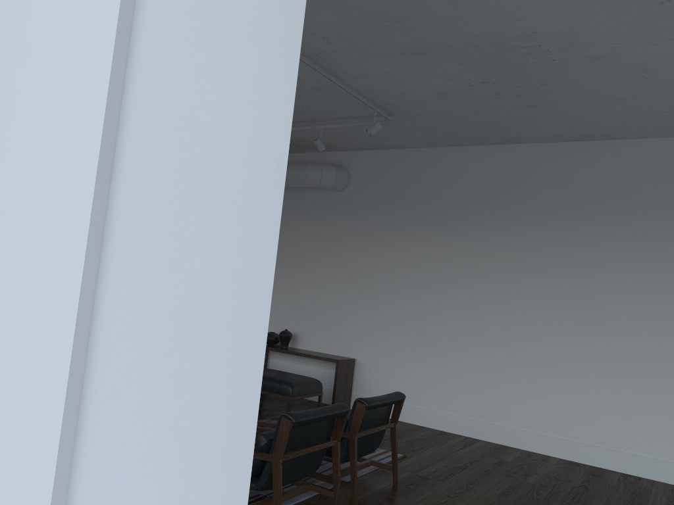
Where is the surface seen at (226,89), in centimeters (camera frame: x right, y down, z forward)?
(-17, -25, 88)

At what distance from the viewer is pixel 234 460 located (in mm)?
943

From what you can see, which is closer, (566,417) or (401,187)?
(566,417)

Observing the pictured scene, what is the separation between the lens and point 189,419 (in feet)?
2.80

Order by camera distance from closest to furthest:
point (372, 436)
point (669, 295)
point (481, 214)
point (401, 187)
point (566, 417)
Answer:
1. point (372, 436)
2. point (669, 295)
3. point (566, 417)
4. point (481, 214)
5. point (401, 187)

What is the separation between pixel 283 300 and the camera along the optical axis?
782cm

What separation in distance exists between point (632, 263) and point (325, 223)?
3625mm

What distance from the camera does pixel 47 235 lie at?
137 centimetres

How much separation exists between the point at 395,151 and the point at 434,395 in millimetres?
2943

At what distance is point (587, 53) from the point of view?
4.04 metres

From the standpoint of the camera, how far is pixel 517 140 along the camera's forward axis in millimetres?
6261

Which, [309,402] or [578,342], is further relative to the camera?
[309,402]

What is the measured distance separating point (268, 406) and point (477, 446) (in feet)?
7.77

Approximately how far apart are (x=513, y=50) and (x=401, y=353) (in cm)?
380

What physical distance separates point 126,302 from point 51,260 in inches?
28.3

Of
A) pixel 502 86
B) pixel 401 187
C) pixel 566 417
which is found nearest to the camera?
pixel 502 86

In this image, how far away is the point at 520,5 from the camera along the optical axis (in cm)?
350

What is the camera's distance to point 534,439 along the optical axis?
5.93m

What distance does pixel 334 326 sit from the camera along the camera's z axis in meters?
7.35

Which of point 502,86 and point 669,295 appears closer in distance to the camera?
point 502,86

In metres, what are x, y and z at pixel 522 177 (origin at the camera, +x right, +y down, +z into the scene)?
(2.01, -0.81, 6.32)

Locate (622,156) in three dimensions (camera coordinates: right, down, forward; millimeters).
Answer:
(2851, -961, 5819)

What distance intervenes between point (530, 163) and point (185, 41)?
19.6ft
